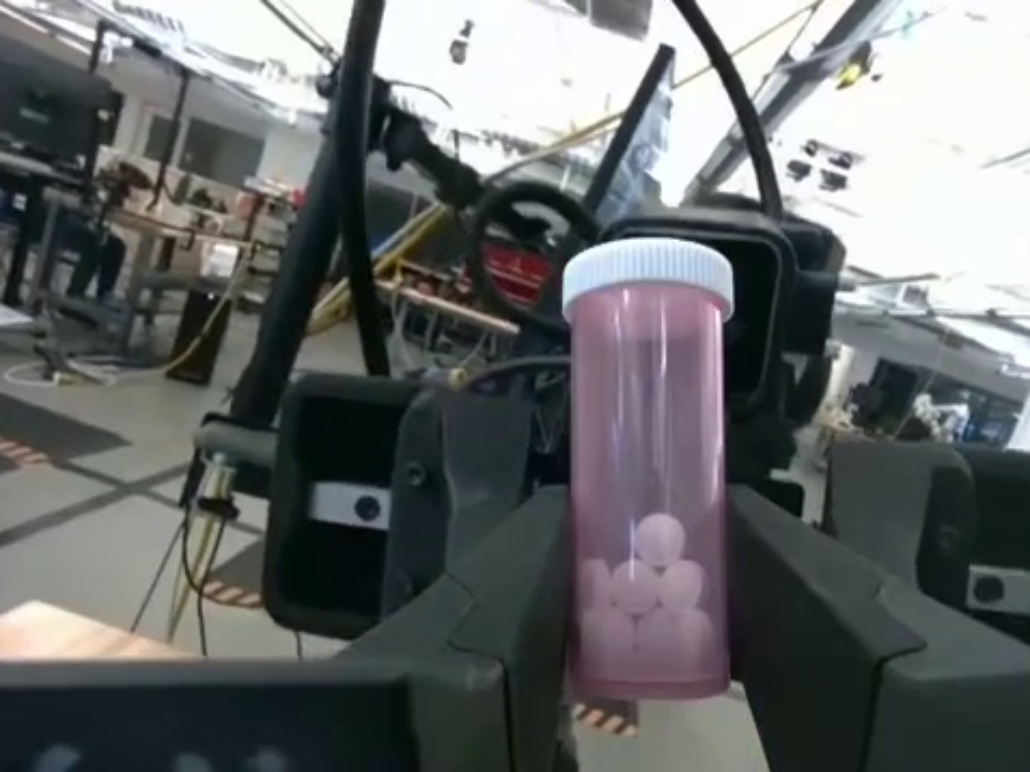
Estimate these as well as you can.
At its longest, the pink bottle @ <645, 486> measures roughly 2.4 inches.
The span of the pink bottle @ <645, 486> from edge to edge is 0.8 inches.
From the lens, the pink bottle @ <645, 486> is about 3.7 inches away.
